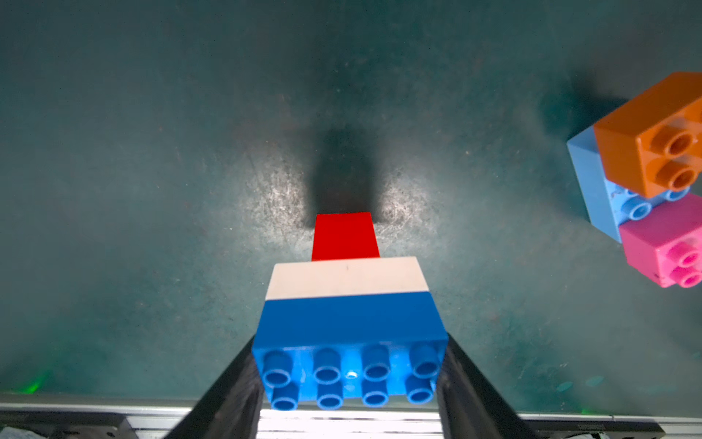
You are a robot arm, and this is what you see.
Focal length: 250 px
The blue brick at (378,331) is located 26 millimeters from the end effector's fingertips.
